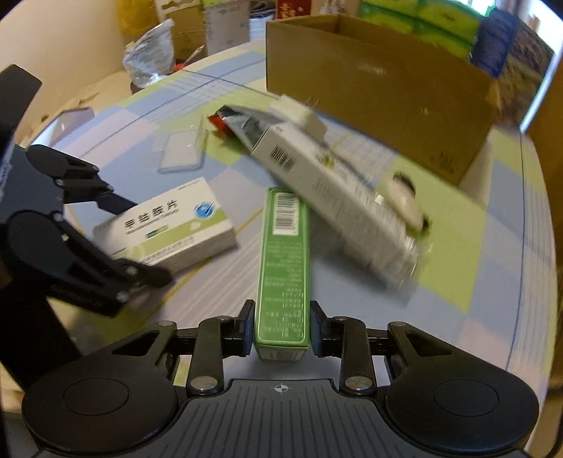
ok so the Mecobalamin tablet box at (169, 229) and the green carton at (283, 275), which one is further away from the camera in this shot Mecobalamin tablet box
ok so point (345, 218) and point (399, 163), which one is further away from the camera in this shot point (399, 163)
ok so point (389, 227) and point (231, 177), which one is further away from the camera in this shot point (231, 177)
ok so the white carton at (334, 197) and point (475, 270), which one is further away from the camera in this shot point (475, 270)
